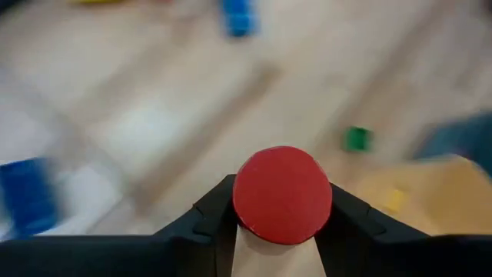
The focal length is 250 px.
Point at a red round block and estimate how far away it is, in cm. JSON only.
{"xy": [282, 188], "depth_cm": 7.3}
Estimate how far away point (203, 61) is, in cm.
29.3
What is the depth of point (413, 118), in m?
0.42
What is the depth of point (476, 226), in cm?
34.6
